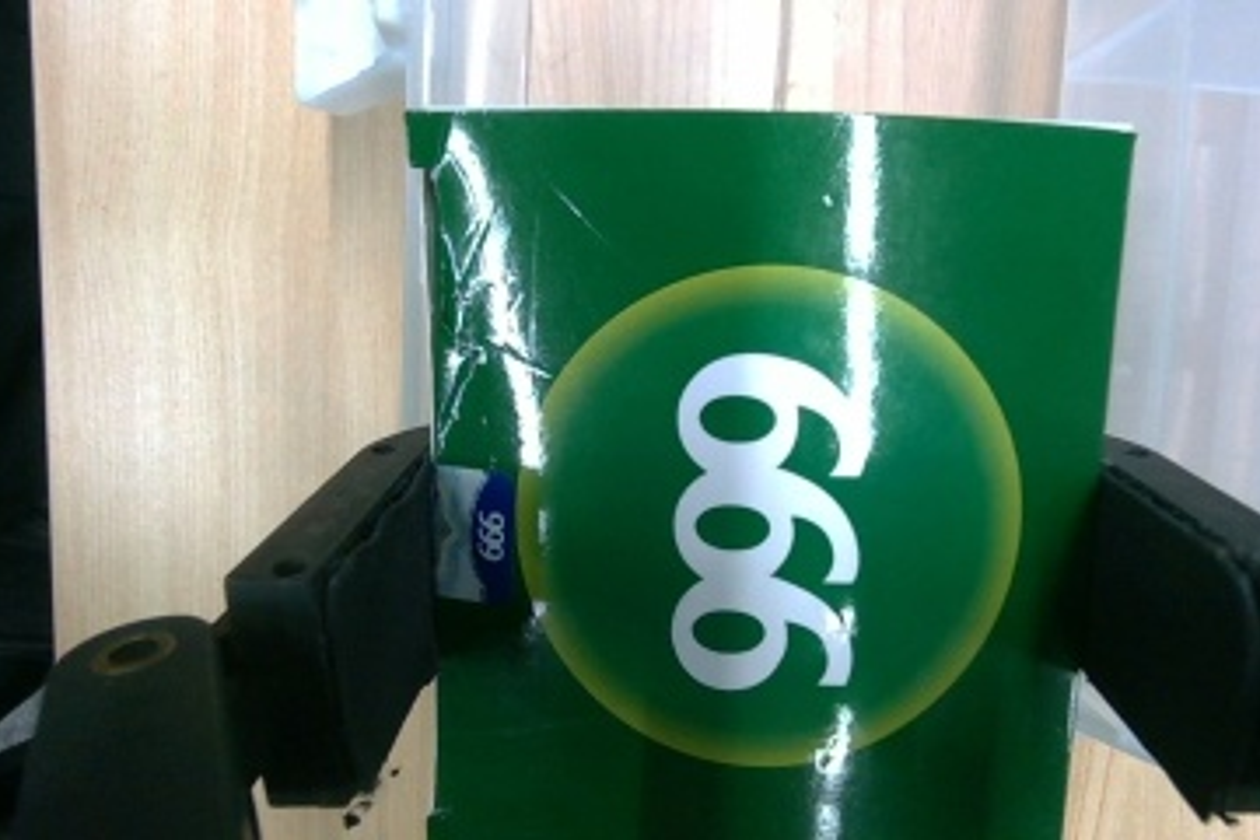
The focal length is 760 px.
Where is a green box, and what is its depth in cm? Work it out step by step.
Pixel: (778, 474)
Edges: (442, 476), (1093, 476)
Size in the image = 1093 − 442 = 651 px
Actual size ≈ 7.1 cm
Depth = focal length × actual size / size in the image = 760 × 7.1 / 651 = 8.3 cm
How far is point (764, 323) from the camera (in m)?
0.077
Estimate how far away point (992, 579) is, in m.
0.082
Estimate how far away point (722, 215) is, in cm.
7.6
